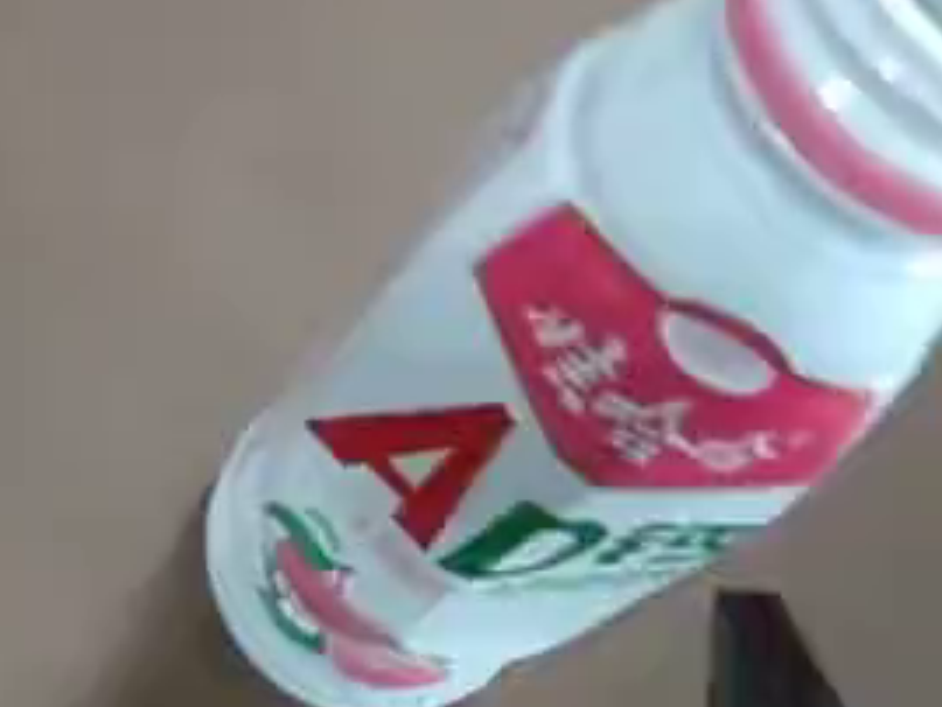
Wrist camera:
- After the wrist spins the camera 360 degrees about its viewing axis, where does the bottle near <719, 236> appear, left or right?
- Right
- Gust hitting the bottle near <719, 236> on its outward-facing side: would it move right or left in the photo?
- Left
